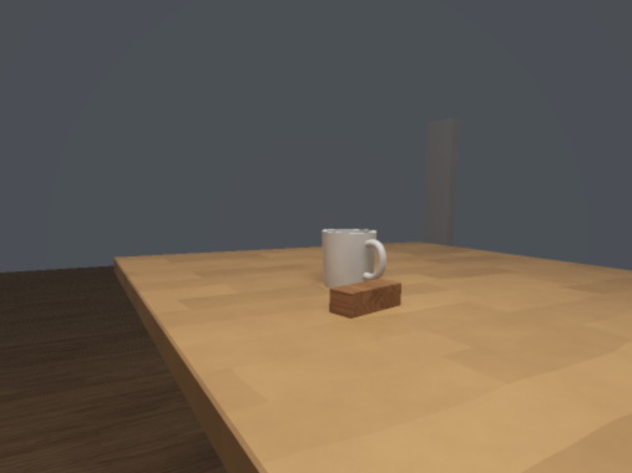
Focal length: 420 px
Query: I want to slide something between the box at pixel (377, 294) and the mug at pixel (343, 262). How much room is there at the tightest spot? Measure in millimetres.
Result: 28 millimeters
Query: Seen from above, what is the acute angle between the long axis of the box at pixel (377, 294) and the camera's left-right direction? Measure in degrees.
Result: 43°
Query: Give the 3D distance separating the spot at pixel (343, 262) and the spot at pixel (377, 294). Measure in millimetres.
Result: 103 millimeters
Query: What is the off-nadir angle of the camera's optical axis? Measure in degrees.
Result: 85°
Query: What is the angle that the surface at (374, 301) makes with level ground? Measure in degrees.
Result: 90°
